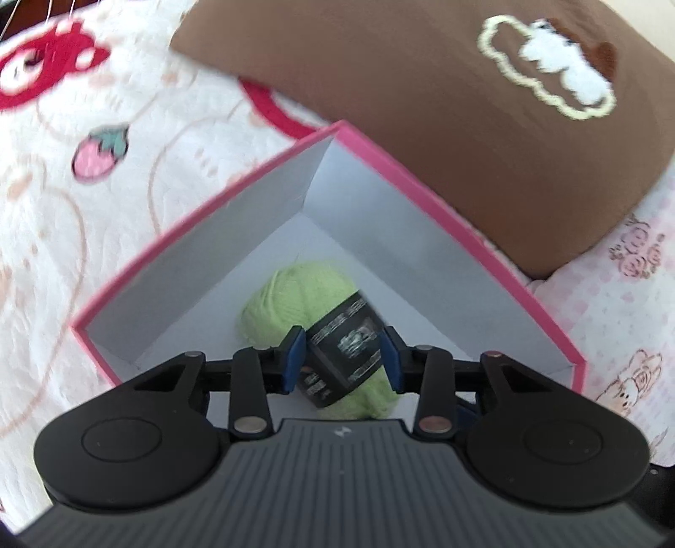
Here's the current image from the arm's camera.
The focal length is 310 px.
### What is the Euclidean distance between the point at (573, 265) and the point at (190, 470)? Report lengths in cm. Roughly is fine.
41 cm

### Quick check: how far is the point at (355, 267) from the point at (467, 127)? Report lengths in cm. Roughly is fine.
19 cm

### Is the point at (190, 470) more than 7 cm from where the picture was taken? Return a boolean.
False

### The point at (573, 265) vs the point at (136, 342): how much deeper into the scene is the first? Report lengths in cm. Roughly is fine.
15 cm

